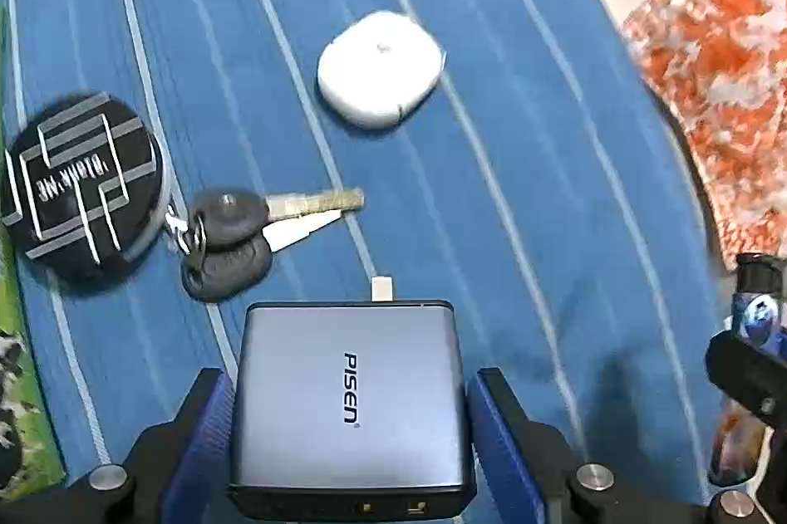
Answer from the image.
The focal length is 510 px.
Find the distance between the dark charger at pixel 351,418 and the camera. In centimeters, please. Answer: 10.6 centimeters
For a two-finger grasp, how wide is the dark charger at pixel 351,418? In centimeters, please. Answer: 5.2 centimeters
